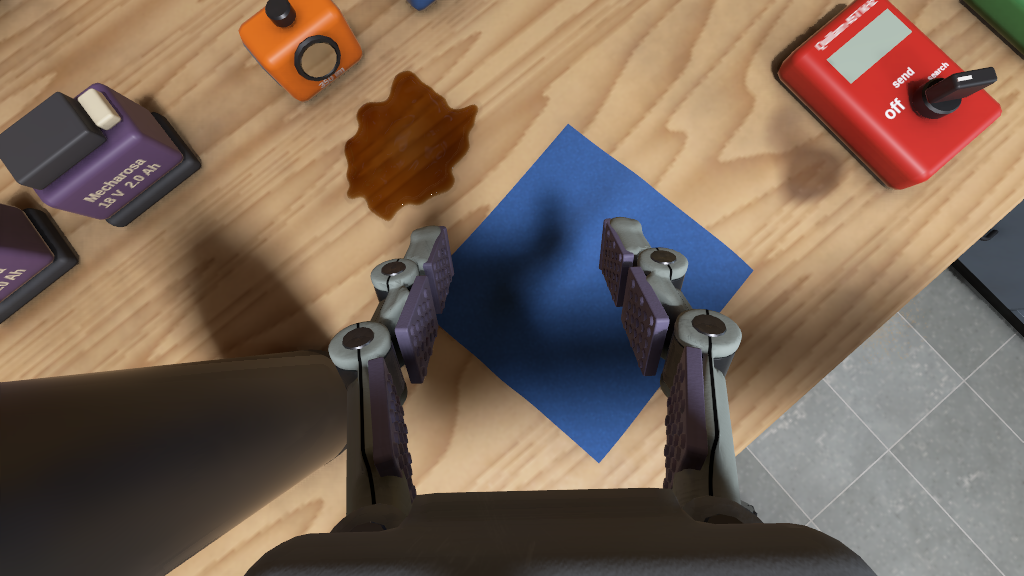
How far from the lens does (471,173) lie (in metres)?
0.27

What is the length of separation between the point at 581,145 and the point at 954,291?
151.0 centimetres

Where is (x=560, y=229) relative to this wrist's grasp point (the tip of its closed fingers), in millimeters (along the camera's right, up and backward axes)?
(28, 33, -121)

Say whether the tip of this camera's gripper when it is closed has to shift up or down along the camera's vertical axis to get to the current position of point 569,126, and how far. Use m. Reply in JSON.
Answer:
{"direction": "up", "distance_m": 0.109}

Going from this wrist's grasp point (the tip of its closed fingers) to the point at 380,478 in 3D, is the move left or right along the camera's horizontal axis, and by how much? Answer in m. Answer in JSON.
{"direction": "left", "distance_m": 0.031}

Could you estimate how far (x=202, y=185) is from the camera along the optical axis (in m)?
0.28

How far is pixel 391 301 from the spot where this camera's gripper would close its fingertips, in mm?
52

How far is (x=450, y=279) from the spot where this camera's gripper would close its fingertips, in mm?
32

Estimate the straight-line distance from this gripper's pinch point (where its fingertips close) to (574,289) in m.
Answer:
0.12

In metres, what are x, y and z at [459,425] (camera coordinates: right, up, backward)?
(-0.035, -0.092, -0.254)

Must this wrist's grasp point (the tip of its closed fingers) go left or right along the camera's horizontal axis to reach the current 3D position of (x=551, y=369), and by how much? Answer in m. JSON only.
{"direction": "right", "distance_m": 0.021}

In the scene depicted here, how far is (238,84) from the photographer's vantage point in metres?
0.28

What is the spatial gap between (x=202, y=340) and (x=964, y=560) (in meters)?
1.79

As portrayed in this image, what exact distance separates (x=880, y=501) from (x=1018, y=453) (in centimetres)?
41.2

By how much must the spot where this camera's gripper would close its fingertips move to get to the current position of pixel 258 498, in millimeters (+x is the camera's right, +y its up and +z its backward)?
(-112, -96, -18)

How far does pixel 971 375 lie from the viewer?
1.08m

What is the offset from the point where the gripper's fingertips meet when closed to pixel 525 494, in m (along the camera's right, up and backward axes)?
(-0.003, -0.037, 0.086)

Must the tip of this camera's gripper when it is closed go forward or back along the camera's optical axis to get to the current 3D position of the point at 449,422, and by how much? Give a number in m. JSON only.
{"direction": "forward", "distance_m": 0.114}

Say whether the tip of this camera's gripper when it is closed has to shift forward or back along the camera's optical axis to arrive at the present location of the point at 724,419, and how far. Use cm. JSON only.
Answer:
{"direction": "back", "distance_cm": 6.0}

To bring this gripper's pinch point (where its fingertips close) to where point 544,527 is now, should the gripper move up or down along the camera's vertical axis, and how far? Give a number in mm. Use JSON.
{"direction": "down", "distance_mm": 38}
